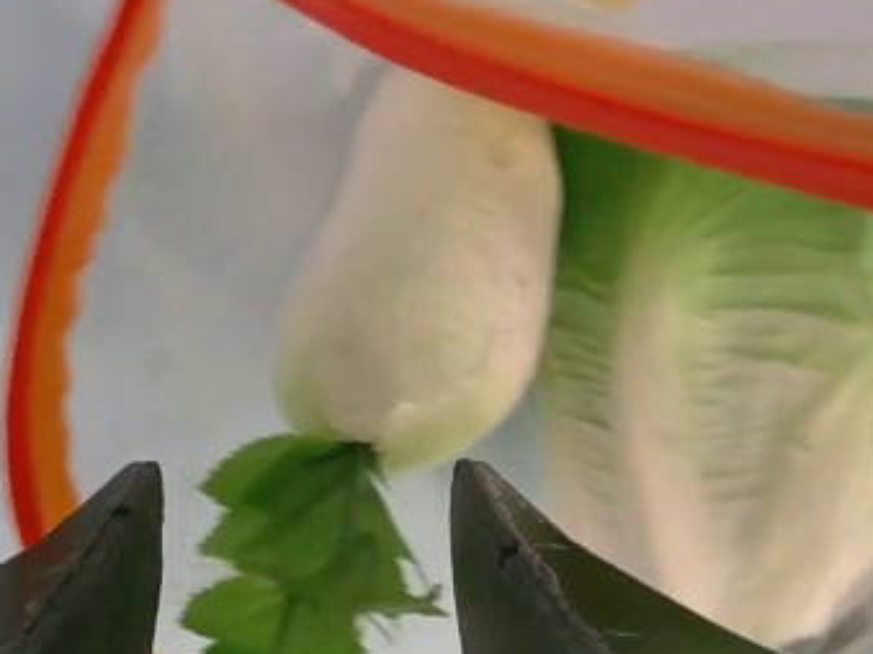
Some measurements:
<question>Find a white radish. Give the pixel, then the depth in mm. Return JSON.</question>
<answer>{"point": [426, 269], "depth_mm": 188}</answer>
